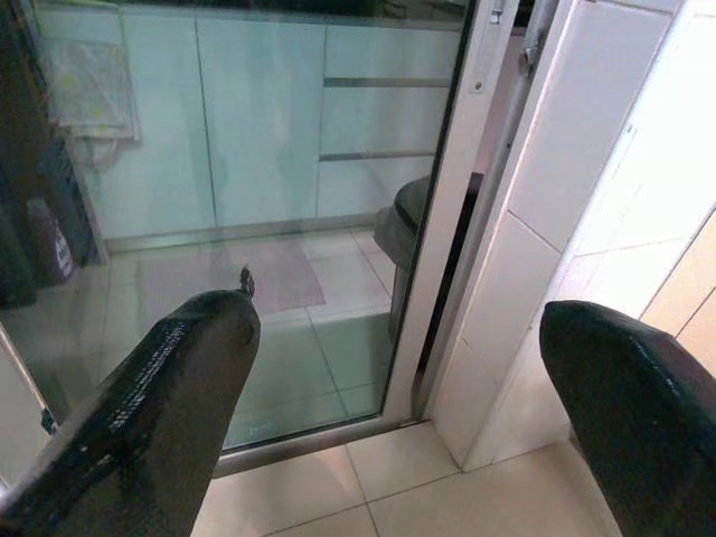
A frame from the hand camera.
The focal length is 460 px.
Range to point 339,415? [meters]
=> I'd estimate 1.002m.
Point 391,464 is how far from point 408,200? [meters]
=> It's about 0.538m.
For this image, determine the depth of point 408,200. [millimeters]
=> Point 408,200 sits about 708mm away.
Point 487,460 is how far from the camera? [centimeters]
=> It's 93.6cm away.
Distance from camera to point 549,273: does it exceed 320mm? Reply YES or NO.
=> YES
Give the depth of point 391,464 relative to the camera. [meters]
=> Depth: 0.909m.
